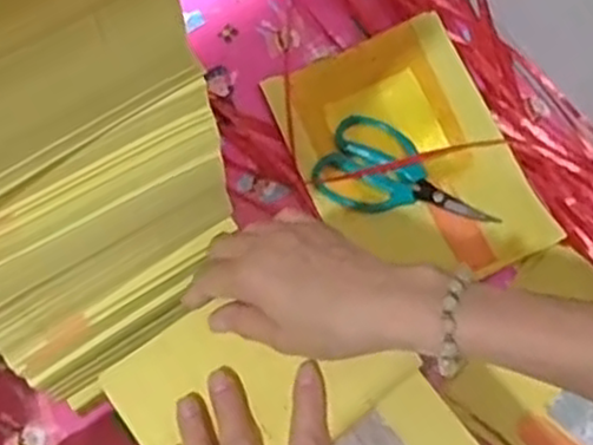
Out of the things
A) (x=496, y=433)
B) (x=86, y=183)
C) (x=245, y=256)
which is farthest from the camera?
(x=496, y=433)

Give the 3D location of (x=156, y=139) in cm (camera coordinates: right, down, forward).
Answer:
(-7.1, -4.2, 42.1)

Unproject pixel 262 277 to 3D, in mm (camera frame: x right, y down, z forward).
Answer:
(-18, 29, 447)

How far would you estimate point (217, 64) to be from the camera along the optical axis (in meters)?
0.730

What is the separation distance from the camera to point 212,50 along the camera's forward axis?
2.413 ft

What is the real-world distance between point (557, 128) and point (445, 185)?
0.115 m

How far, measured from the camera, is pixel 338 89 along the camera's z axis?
2.369 ft

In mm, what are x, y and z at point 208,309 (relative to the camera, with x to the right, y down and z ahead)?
(-53, 52, 502)

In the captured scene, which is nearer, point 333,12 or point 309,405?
point 309,405

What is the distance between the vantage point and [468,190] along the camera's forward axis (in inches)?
27.66

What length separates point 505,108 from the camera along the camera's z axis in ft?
2.344

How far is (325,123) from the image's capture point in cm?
71.1

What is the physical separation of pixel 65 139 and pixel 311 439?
20.9 centimetres

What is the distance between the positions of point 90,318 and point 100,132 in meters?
0.147

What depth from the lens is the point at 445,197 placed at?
2.249 feet

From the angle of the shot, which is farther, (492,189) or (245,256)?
(492,189)

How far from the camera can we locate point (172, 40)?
377mm

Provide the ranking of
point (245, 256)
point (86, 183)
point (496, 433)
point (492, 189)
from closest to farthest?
point (86, 183)
point (245, 256)
point (496, 433)
point (492, 189)

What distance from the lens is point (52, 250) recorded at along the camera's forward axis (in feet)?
1.429

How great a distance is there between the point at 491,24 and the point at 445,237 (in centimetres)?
21.8

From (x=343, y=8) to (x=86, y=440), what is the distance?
42.6cm

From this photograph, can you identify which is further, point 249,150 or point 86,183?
point 249,150

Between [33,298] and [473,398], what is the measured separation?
0.340 meters
